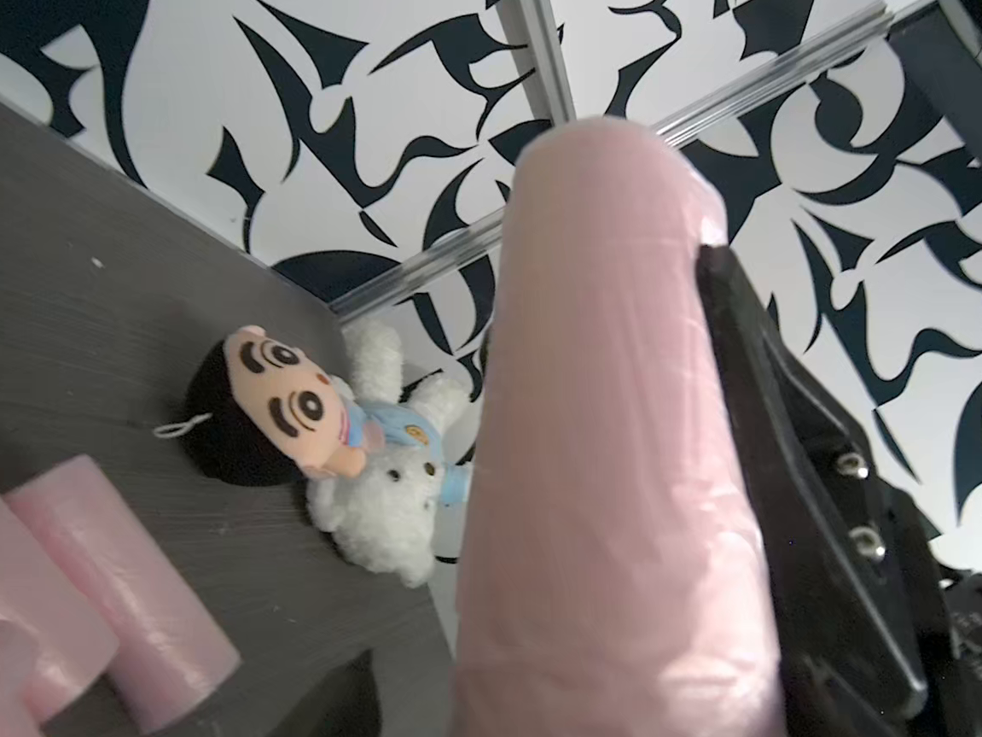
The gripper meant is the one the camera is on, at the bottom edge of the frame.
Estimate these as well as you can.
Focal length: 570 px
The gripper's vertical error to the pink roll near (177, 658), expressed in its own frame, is 0.177 m down.
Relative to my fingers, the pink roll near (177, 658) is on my left.
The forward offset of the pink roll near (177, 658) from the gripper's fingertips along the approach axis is 0.147 m.
